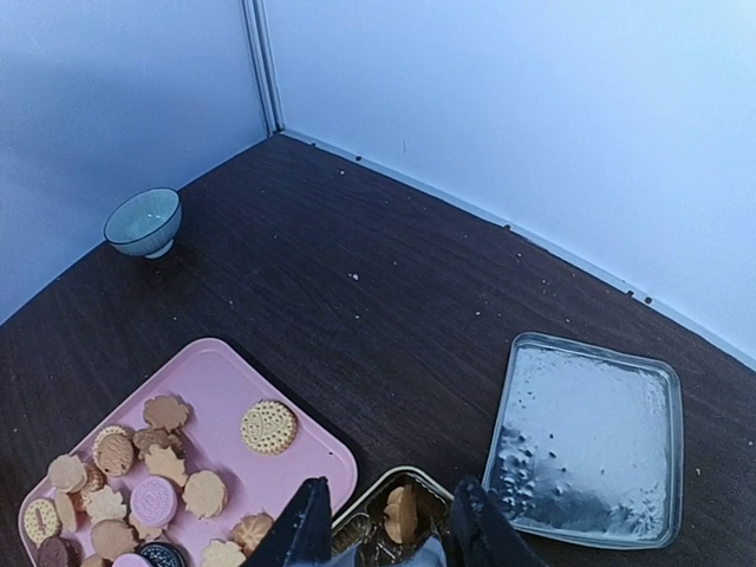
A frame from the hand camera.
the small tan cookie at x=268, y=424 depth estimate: 31.4 cm.
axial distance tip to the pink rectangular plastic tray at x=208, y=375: 22.6 cm.
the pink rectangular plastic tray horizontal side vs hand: Left.
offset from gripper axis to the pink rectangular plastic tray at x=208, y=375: 17.2 cm to the left / 13.9 cm down.
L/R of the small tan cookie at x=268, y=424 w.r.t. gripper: Left.
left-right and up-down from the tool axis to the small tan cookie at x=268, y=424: 9.9 cm to the left / 15.0 cm down.
